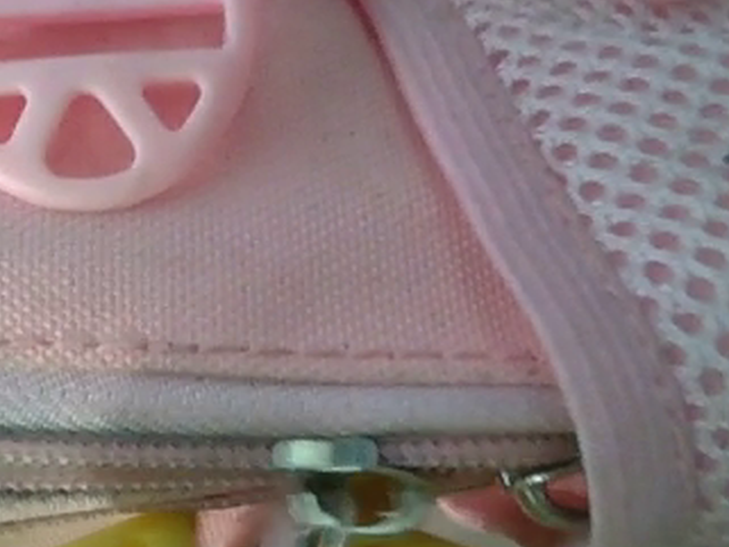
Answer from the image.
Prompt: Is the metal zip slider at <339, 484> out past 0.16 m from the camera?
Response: No.

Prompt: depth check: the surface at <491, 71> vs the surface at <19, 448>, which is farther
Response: The surface at <491, 71>.

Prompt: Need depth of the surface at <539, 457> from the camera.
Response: ~0.095 m.

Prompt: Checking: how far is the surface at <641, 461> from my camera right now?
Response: ~0.093 m.

